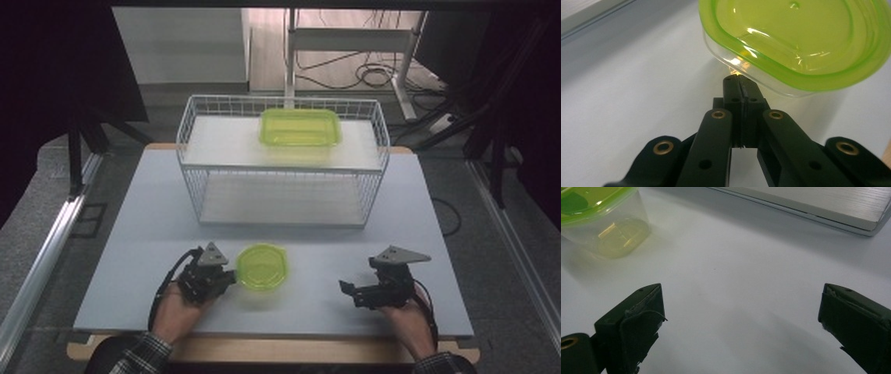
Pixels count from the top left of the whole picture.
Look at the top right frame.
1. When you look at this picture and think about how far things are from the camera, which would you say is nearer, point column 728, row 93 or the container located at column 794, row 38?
point column 728, row 93
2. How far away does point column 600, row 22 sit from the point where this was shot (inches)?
around 6.0 in
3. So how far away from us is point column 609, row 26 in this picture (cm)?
around 15.2 cm
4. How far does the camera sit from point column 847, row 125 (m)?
around 0.133 m
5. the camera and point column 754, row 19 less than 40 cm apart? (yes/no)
yes
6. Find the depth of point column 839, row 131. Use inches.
around 5.1 in
